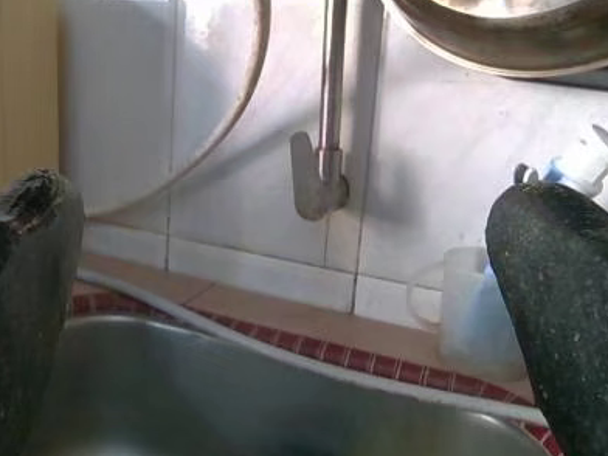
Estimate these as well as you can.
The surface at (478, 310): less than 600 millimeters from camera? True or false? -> True
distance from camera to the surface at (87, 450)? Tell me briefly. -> 535 millimeters.
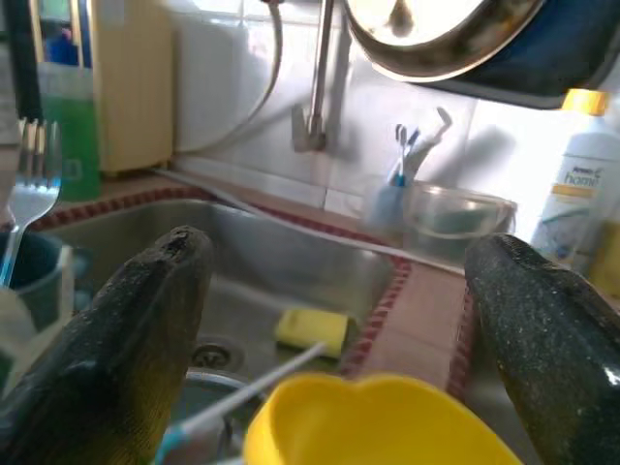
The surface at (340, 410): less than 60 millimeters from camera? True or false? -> False
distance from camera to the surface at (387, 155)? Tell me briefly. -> 578 millimeters.
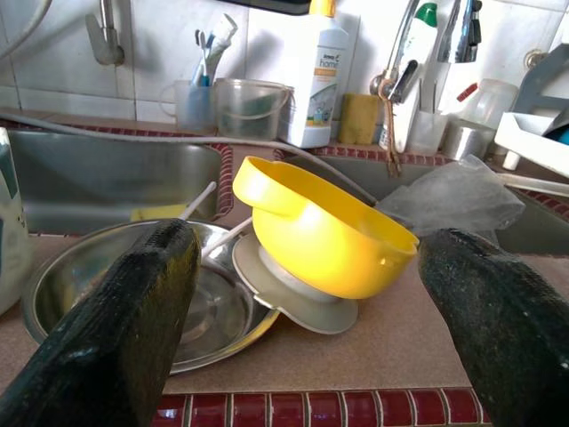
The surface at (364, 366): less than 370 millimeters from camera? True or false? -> True
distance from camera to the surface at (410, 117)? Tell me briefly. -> 635 millimeters.
